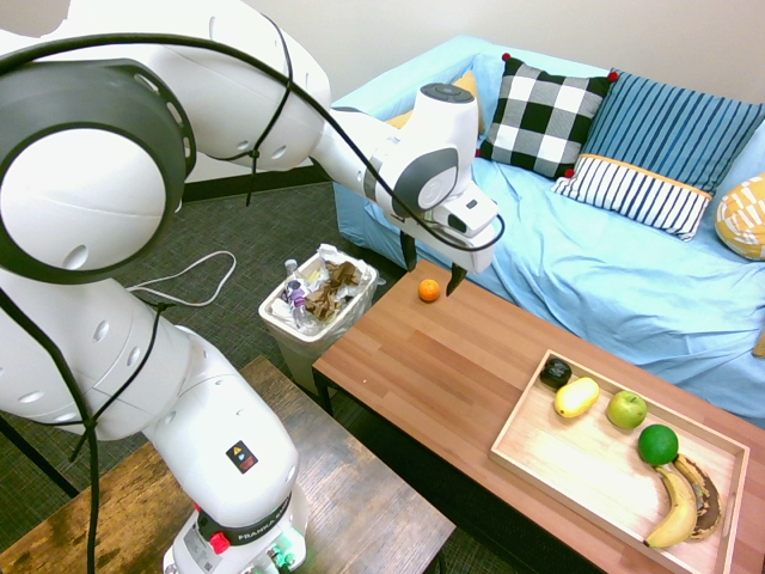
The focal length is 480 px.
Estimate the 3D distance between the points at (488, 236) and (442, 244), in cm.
8.1
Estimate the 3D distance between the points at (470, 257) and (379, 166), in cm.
22.3
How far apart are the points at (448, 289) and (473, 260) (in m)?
0.11
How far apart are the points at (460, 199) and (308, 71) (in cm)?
35.8
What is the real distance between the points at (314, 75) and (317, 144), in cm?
5.5
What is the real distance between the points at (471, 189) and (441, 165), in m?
0.14
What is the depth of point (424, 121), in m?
0.58
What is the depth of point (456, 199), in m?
0.68
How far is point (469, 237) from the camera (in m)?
0.69
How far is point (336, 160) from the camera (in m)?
0.61
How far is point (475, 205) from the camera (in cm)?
68.0
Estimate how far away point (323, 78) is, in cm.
37.3
